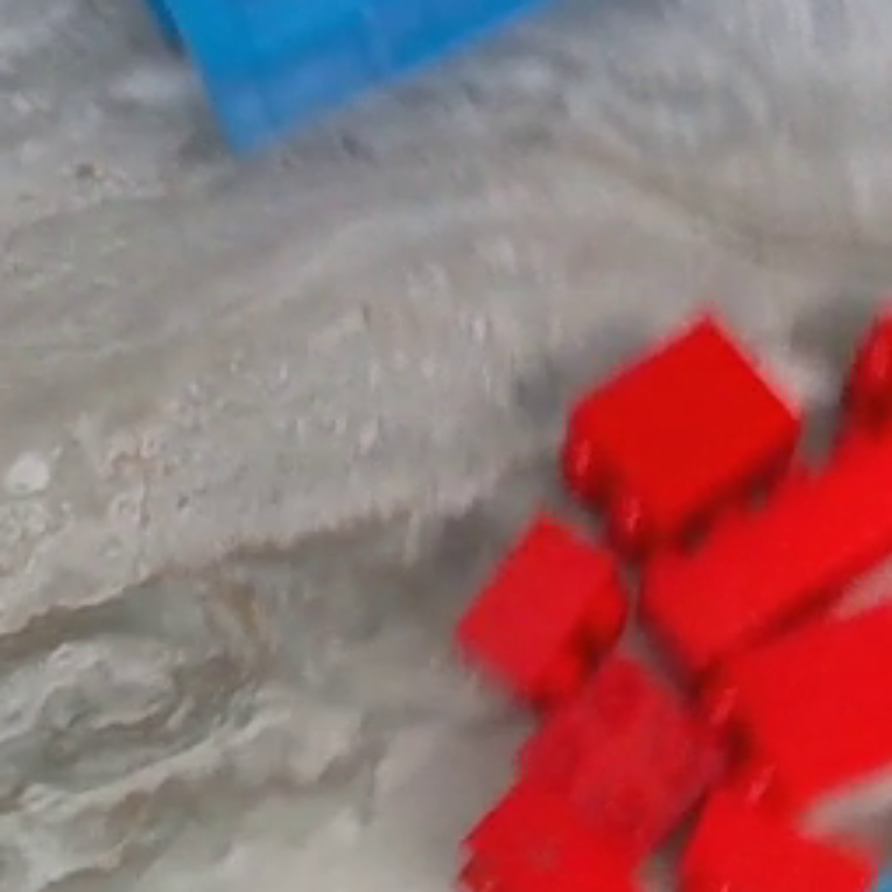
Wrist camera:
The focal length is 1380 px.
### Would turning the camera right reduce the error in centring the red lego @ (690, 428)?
yes

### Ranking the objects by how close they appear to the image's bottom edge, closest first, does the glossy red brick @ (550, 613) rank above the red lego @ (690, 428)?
yes

